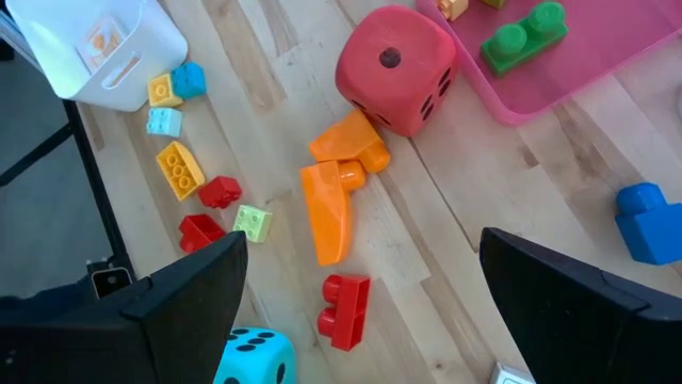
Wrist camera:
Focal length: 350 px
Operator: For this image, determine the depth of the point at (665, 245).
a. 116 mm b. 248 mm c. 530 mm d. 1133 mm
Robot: b.
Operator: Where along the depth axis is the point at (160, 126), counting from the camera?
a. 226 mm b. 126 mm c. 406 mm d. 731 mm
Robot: c.
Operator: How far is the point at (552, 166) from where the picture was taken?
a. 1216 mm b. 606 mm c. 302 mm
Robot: c.
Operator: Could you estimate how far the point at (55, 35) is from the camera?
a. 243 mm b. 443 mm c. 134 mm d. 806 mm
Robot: b.
